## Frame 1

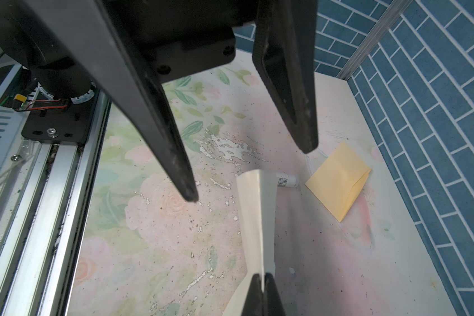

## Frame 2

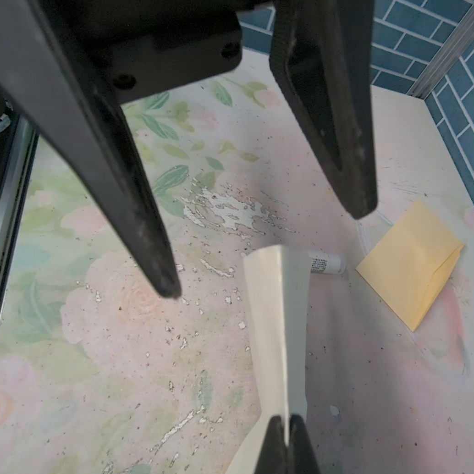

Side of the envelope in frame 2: right.
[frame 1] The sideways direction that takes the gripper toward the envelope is right.
